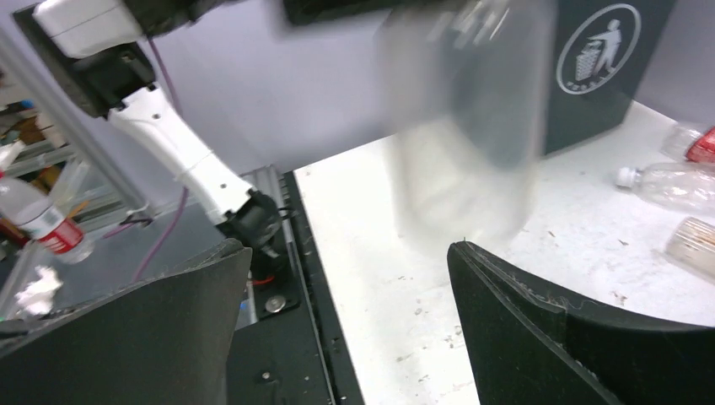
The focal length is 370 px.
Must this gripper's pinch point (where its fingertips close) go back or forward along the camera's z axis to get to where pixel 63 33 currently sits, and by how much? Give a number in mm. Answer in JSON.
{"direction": "forward", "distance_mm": 206}

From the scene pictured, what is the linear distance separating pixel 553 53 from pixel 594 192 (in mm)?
238

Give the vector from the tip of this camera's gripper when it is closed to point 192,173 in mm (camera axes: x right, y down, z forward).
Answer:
(-212, -56, 333)

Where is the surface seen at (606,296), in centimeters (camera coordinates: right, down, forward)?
(32.5, 12.2, 46.7)

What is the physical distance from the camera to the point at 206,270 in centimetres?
10.6

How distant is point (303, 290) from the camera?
0.57 metres

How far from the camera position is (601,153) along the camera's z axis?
0.65 metres

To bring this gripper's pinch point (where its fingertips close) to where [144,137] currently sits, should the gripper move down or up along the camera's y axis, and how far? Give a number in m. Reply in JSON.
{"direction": "up", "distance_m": 0.099}

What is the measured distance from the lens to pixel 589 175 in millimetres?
618

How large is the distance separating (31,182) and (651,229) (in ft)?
5.14

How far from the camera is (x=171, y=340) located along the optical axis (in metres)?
0.09

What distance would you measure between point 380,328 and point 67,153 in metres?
1.14

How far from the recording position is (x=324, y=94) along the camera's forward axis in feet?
2.51

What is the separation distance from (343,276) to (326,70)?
412mm

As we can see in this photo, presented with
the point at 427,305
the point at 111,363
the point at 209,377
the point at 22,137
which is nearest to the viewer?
the point at 111,363

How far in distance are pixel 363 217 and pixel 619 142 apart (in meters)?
0.48

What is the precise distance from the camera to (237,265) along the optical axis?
5.27 inches

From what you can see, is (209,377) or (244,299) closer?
(209,377)

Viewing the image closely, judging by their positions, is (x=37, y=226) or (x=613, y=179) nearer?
(x=613, y=179)

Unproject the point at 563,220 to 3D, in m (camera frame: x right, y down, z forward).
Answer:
(0.325, 0.029, 0.565)

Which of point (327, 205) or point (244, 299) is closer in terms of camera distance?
point (244, 299)

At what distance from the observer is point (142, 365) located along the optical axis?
0.07 metres

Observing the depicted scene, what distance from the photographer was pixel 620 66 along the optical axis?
22.35 inches

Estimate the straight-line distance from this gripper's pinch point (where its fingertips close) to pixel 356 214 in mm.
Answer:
526

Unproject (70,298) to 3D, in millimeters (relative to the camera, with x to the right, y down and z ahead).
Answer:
(-533, 180, 677)

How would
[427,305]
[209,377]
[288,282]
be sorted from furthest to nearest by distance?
[288,282]
[427,305]
[209,377]

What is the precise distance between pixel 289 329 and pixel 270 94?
0.45 metres
